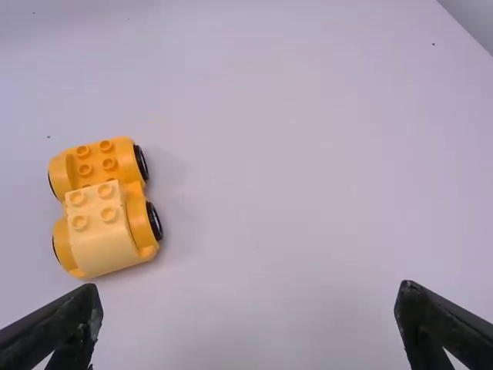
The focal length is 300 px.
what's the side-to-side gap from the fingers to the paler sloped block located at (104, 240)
Left 8.2 cm.
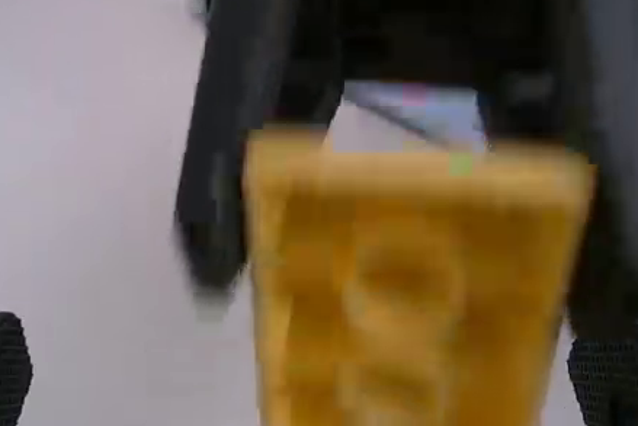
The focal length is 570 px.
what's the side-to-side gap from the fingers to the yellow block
Right 1.1 cm.
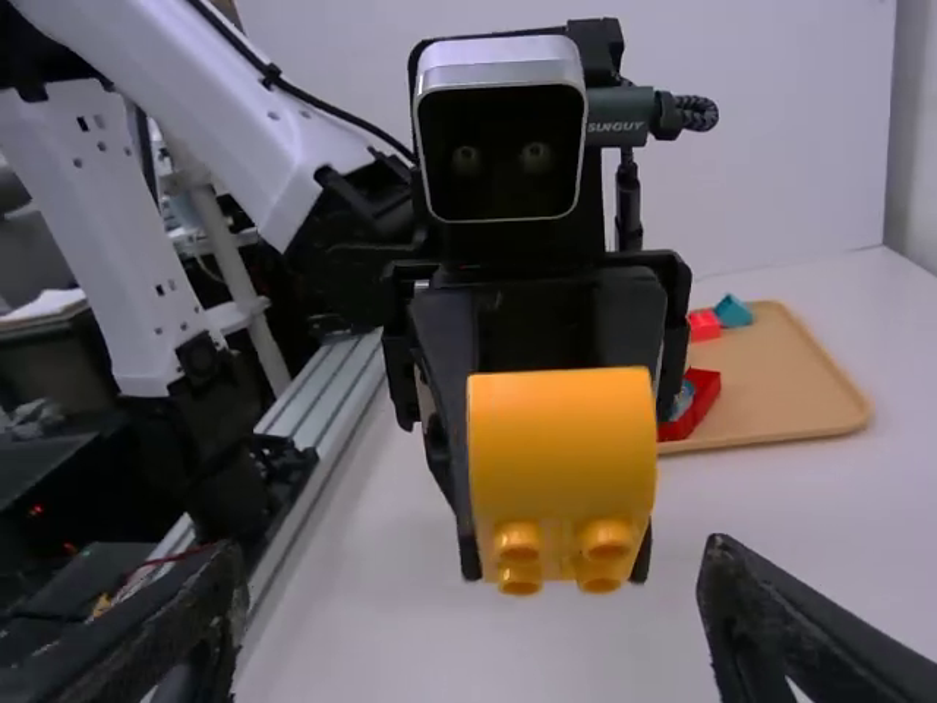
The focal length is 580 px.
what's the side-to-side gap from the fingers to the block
Right 1.5 cm.
